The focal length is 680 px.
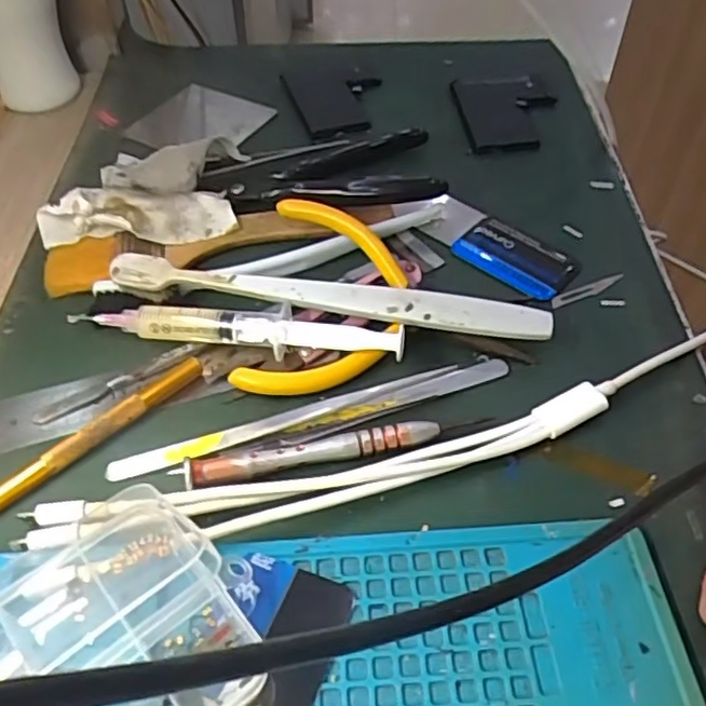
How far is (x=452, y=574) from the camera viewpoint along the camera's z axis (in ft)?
0.73

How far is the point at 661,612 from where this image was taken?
21.1 cm

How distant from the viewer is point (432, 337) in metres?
0.28

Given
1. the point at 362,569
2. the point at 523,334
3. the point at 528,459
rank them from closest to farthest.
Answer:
the point at 362,569 → the point at 528,459 → the point at 523,334

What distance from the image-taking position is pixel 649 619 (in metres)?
0.21

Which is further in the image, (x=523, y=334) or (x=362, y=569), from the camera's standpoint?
(x=523, y=334)

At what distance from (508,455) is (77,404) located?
0.17m

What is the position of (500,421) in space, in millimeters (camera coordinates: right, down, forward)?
(56, 26, 257)

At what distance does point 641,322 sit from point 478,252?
7.9 centimetres

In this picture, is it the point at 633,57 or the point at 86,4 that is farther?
the point at 633,57

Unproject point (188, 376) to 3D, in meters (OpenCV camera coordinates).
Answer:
(-0.066, 0.009, 0.271)

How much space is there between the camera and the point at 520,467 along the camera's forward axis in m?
0.25

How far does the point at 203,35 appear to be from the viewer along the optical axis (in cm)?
47.1

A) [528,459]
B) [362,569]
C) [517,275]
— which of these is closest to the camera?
[362,569]

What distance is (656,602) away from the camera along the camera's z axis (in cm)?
21.3

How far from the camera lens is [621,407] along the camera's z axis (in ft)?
0.85

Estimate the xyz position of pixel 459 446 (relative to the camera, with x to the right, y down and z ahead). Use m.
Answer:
(0.039, 0.035, 0.251)

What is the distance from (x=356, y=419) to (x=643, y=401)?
111 millimetres

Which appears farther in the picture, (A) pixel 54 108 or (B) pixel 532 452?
(A) pixel 54 108

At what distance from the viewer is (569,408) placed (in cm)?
25.7

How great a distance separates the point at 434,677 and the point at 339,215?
0.19 m

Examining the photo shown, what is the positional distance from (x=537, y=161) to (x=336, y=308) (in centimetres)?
16.4

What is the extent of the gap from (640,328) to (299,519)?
0.534 ft
